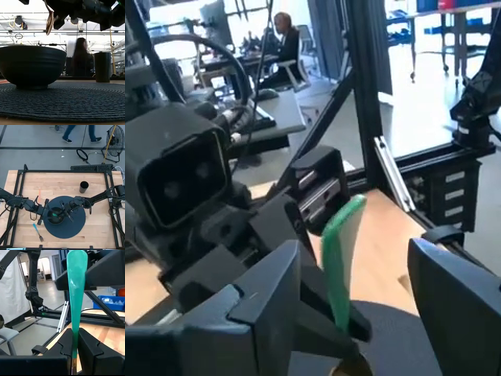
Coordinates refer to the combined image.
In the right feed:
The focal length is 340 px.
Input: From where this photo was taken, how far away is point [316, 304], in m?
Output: Around 0.149 meters
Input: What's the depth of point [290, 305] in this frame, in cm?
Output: Around 8.6 centimeters
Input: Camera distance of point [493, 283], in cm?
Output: Around 7.2 centimeters
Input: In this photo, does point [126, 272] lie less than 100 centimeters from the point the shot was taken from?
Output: Yes
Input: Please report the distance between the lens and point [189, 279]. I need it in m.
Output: Around 0.154 meters
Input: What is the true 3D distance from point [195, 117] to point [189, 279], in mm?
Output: Around 81 millimeters
